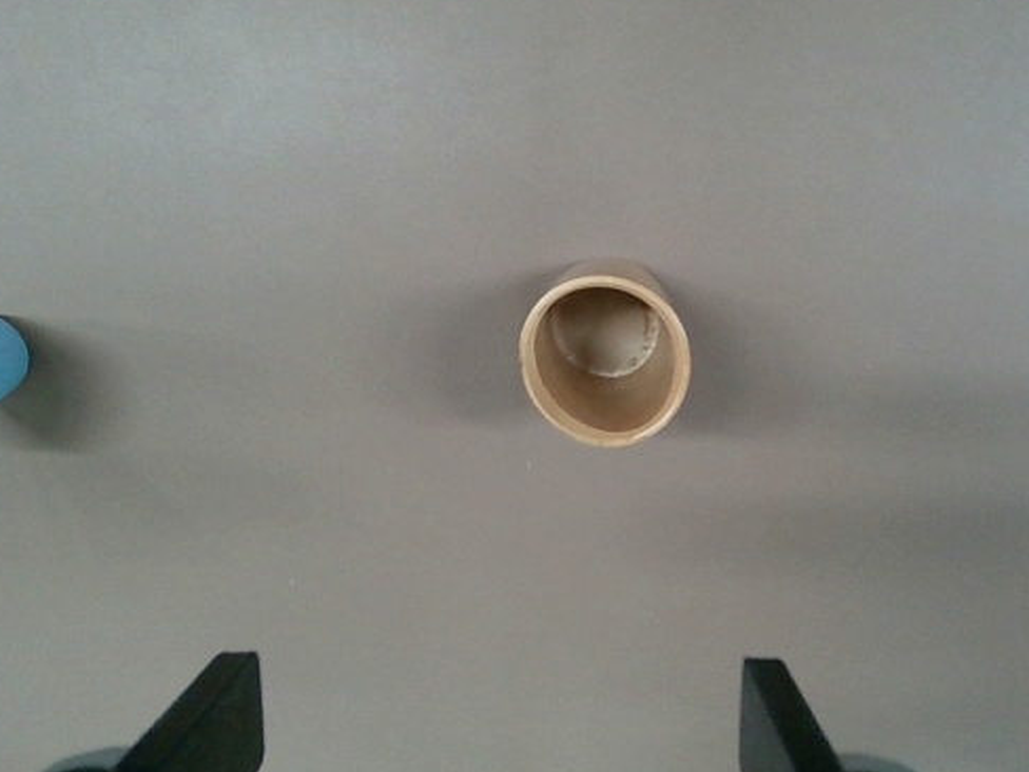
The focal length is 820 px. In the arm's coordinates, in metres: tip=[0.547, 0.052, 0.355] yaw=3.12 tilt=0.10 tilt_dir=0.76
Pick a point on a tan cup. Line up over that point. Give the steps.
Tan cup: at (604, 336)
Where the gripper would land: (580, 372)
Gap right in the picture ≈ 0.015 m
Gap up in the picture ≈ 0.020 m
Picture right, in the arm's axes = (cos(yaw), sin(yaw)) = (cos(3.12), sin(3.12)) = (-1.000, 0.022)
Picture up, in the arm's axes = (-sin(yaw), cos(yaw)) = (-0.022, -1.000)
Move = gap right · picture right + gap up · picture up = 0.015 · (-1.000, 0.022) + 0.020 · (-0.022, -1.000) = (-0.015, -0.020) m
New position = tip + move = (0.547, 0.052) + (-0.015, -0.020) = (0.532, 0.032) m
Distance to move = √((-0.015)² + (-0.020)²) = 0.025 m
Already lined up (within 0.02 m)? 0.025 ≥ 0.02, so no
